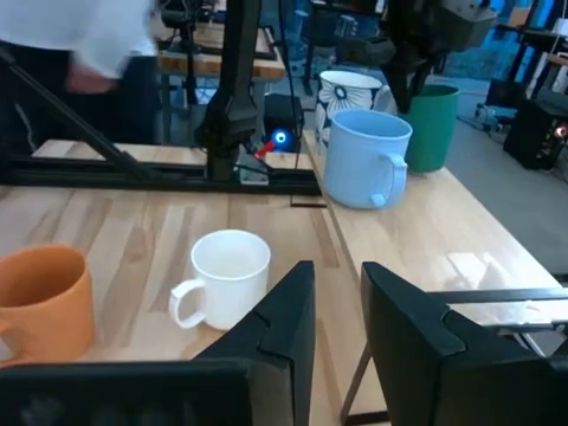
Input: i need the depth for point column 296, row 244
Output: 60.1 cm
Input: Give the depth of point column 211, row 245 relative to the camera.
Output: 45.1 cm
Input: Verify: point column 278, row 186 has smaller depth from the camera than the table at pixel column 135, row 243. (Y/N)
Output: N
Input: Determine the distance from point column 554, row 273 to the green cup at pixel column 437, row 123.
Output: 200.5 cm
Input: Of the green cup at pixel column 437, row 123 and point column 488, row 139, is the latter farther from the camera? (Y/N)
Output: Y
Input: Judging from the image, how far is point column 296, row 244 from the table at pixel column 135, row 243?
Output: 23.6 cm
Input: What's the 3D distance point column 211, row 245 to point column 488, row 139?
Output: 396.0 cm
Input: Need to know how much deeper point column 554, row 273 is than point column 160, row 56.
Output: 41.4 cm
